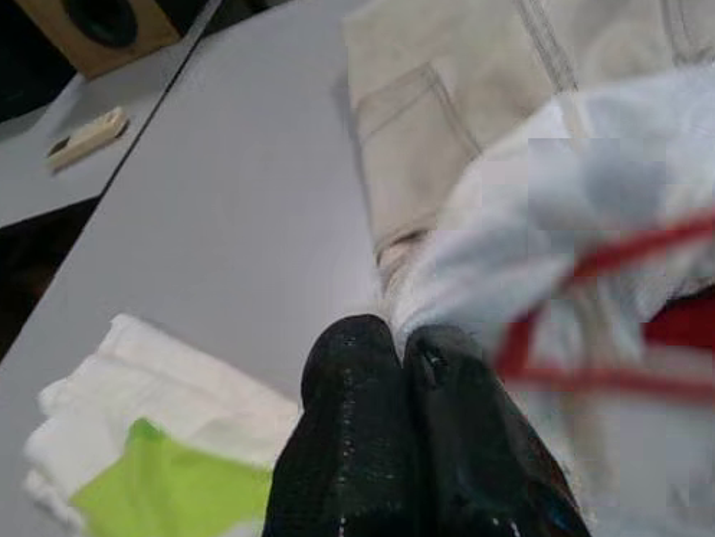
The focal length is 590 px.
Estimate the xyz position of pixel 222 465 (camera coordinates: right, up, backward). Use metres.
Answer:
(-0.071, -0.104, -0.296)

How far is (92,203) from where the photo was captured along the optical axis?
65.2cm

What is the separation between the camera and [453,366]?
7.5 centimetres

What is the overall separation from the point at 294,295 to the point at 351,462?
0.335m

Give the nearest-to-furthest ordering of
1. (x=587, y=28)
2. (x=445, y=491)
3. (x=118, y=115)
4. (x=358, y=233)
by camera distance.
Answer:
(x=445, y=491), (x=587, y=28), (x=358, y=233), (x=118, y=115)

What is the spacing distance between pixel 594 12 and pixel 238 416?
0.969ft

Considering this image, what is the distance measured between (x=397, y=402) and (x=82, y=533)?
1.068 feet

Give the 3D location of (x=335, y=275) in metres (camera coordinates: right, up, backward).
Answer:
(-0.015, -0.006, -0.387)

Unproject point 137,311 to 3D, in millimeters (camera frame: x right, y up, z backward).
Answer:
(-178, -36, -463)

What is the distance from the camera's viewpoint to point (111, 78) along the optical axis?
877mm

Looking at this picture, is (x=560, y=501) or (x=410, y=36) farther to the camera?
(x=410, y=36)

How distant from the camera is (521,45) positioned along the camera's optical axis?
33.8 centimetres

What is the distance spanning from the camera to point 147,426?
0.331m

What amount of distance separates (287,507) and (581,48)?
32.3cm

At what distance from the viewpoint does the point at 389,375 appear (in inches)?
2.95

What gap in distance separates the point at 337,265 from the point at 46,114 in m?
0.736

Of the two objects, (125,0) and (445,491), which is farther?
(125,0)

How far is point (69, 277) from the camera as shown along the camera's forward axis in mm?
555

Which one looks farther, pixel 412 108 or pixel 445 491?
pixel 412 108

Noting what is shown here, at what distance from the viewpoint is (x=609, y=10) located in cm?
31.6

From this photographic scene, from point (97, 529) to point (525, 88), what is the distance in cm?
33.6

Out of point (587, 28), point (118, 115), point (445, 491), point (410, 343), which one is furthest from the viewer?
point (118, 115)

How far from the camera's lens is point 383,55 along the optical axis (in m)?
0.429
